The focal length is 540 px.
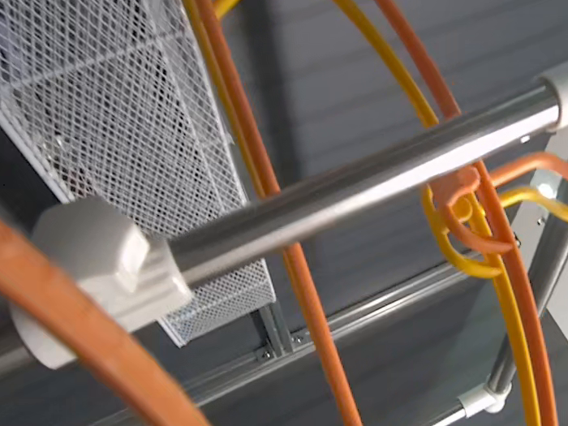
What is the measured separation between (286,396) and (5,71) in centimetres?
69.1

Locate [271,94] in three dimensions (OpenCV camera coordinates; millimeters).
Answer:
(-5, -99, 550)

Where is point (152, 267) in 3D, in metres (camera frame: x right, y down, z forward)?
(-0.041, 0.019, 0.196)

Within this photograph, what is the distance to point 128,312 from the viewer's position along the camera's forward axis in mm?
198

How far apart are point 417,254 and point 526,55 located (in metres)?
0.371

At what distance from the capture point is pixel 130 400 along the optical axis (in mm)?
87

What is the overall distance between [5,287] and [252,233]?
5.04 inches

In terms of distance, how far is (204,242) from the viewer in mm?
206

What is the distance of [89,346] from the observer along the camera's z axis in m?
0.085

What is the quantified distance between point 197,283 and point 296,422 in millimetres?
749

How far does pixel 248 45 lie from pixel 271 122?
0.087 meters

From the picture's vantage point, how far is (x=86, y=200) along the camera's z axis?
190 mm

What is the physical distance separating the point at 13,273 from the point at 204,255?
0.125 metres

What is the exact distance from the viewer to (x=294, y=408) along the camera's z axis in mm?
905

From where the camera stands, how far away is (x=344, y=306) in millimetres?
950

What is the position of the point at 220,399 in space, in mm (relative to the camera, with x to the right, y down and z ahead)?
(-103, 298, 934)

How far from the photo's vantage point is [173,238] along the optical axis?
0.208m

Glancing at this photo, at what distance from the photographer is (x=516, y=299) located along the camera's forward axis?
0.218 m
